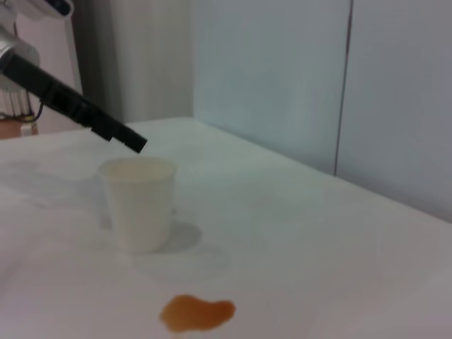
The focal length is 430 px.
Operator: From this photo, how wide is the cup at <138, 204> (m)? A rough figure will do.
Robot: Something like 0.06 metres.
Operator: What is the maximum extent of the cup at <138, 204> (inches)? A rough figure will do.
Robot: It comes to about 4 inches.
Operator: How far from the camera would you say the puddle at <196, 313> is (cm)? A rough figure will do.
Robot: 34 centimetres, roughly.
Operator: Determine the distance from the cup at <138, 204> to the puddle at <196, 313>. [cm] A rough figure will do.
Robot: The distance is about 11 centimetres.
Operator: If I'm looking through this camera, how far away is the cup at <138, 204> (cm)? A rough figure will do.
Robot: 40 centimetres, roughly.
